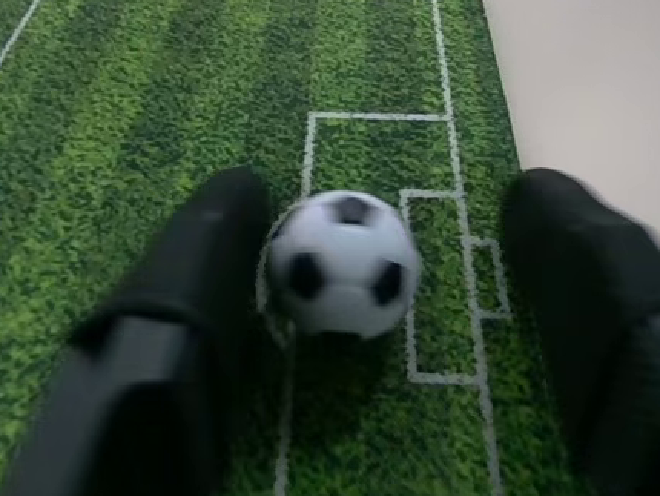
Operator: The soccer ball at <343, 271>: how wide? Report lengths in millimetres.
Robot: 23 mm
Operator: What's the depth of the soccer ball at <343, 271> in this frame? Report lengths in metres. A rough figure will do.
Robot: 0.08 m
